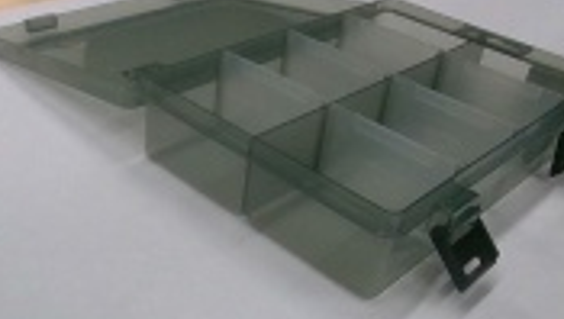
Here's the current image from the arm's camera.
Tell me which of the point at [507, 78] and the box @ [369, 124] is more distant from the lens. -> The point at [507, 78].
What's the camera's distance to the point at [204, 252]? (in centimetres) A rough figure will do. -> Approx. 27 cm.
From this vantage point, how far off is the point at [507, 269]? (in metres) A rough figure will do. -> Approx. 0.29 m.
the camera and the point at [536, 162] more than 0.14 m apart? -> Yep.
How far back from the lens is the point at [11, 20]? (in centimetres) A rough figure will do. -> Approx. 43 cm.
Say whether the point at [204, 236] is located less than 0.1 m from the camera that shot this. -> Nope.
